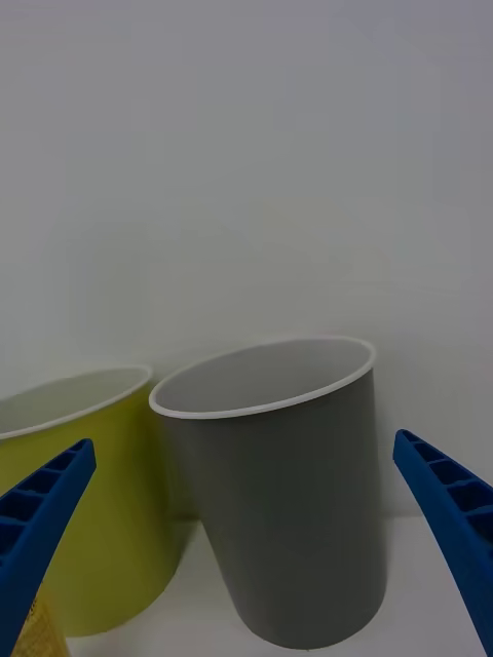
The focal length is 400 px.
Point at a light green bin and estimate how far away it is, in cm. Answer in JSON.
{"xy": [123, 512], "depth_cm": 39.7}
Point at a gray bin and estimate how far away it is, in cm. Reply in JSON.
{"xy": [298, 512], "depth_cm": 31.0}
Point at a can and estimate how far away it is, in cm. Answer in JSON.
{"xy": [47, 628], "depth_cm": 25.9}
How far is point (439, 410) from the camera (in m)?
0.446
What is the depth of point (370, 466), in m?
0.334
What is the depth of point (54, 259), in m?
0.525
